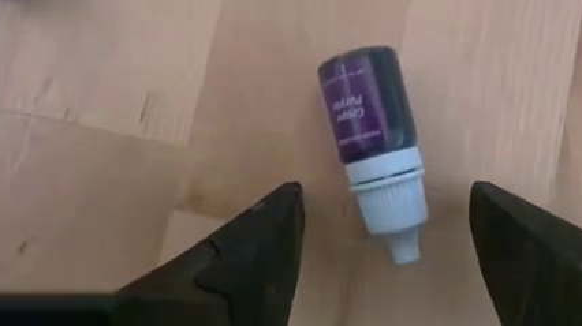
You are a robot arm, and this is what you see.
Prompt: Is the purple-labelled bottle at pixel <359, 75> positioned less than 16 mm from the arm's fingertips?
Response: no

